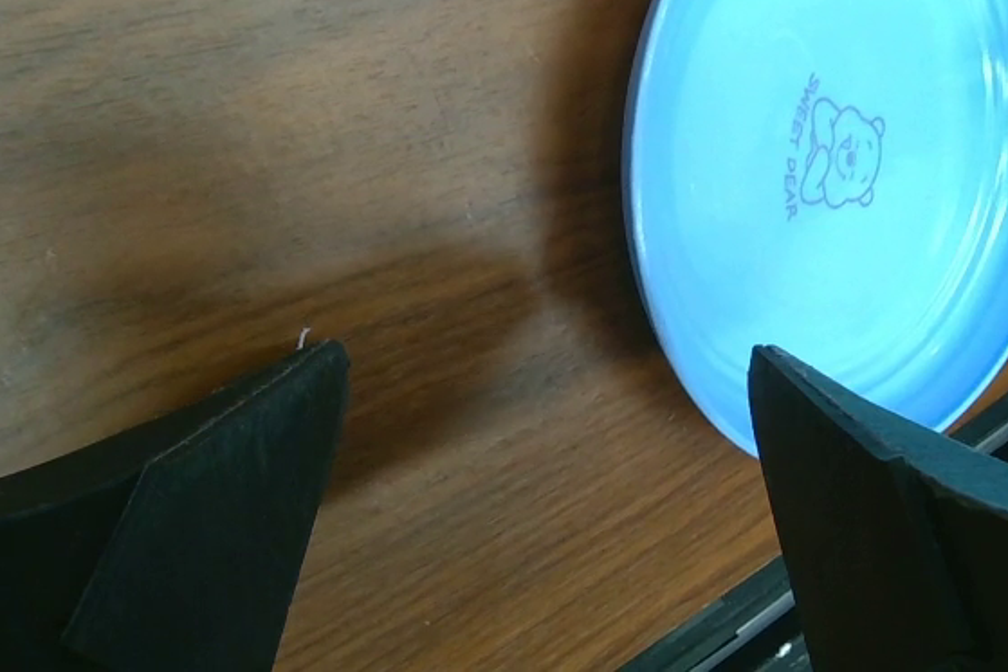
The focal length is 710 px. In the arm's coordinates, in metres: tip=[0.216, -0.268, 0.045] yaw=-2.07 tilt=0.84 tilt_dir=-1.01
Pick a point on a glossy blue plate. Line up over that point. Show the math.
Glossy blue plate: pixel (859, 87)
Going straight down, the gripper lands at: (484, 325)
Offset right in the image ≈ 0.127 m
Offset up in the image ≈ 0.065 m
Image right, in the arm's axes = (cos(yaw), sin(yaw)) = (cos(-2.07), sin(-2.07)) = (-0.479, -0.878)
Image up, in the arm's axes = (-sin(yaw), cos(yaw)) = (0.878, -0.479)
Move = offset right * image right + offset up * image up = 0.127 * (-0.479, -0.878) + 0.065 * (0.878, -0.479) = (-0.004, -0.143) m
New position = tip + move = (0.216, -0.268) + (-0.004, -0.143) = (0.212, -0.411) m
Distance to move = sqrt((-0.004)^2 + (-0.143)^2) = 0.143 m
Lined up before the move (within 0.02 m)? 0.143 >= 0.02, so no
